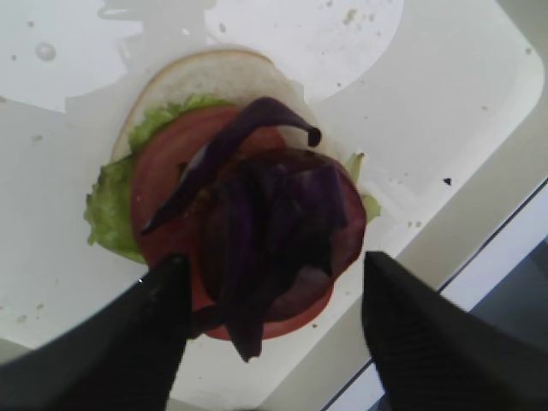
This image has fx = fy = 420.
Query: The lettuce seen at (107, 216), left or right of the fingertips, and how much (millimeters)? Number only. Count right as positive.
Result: -59
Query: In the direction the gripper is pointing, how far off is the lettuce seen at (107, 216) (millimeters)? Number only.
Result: 30
